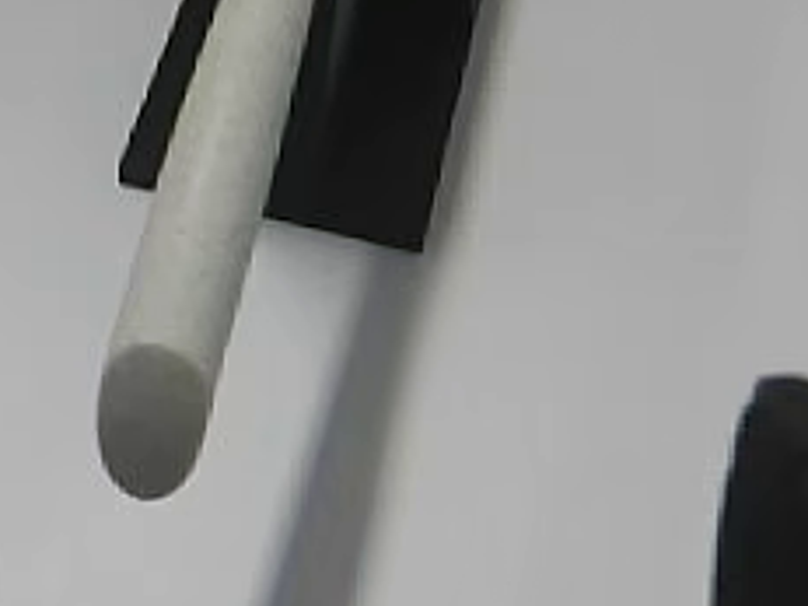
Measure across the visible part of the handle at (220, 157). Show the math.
Real span ≈ 1.8 cm
Opposite edges: (169, 144), (271, 171)
Apparent span = sqrt((271 - 169)^2 + (171 - 144)^2) = 106 px
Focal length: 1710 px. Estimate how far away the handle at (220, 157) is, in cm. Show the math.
Depth = focal length * real span / apparent span = 1710 * 1.8 / 106 = 29.0 cm
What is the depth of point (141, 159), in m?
0.427
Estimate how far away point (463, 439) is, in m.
0.393
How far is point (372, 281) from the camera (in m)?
0.416
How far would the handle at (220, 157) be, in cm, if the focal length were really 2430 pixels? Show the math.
Depth = focal length * real span / apparent span = 2430 * 1.8 / 106 = 41.3 cm
